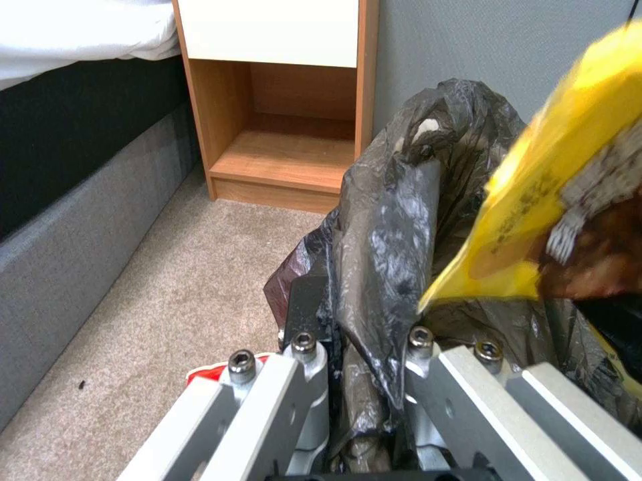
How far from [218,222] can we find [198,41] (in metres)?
0.307

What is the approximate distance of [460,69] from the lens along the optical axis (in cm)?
83.3

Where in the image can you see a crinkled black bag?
(394, 220)

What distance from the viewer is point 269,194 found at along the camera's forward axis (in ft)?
2.750

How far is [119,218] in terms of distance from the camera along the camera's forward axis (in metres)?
0.680

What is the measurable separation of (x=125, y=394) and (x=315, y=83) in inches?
29.88

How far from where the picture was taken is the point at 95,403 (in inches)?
20.55

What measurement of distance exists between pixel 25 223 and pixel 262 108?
67.3cm

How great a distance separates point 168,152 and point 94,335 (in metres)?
0.384

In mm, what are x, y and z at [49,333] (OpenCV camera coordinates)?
(-456, 113, 547)

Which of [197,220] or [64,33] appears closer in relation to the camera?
[64,33]

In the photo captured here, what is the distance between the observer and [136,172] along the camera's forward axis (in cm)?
71.6

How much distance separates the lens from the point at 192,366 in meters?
0.560

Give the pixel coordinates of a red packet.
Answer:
(200, 370)

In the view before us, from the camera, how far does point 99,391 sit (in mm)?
533

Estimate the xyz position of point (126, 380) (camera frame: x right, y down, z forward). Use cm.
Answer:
(-32.4, 17.1, 54.5)

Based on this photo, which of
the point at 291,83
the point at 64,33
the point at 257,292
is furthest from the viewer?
the point at 291,83

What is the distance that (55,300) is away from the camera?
21.68 inches

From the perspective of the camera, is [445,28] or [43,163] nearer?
[43,163]
